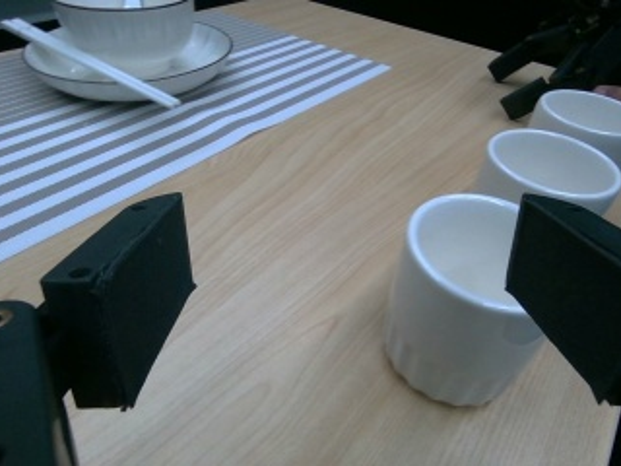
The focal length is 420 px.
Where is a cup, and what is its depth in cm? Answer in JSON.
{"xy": [464, 338], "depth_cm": 14.8}
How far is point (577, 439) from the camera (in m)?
0.173
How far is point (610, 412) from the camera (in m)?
0.183
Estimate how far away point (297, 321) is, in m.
0.208
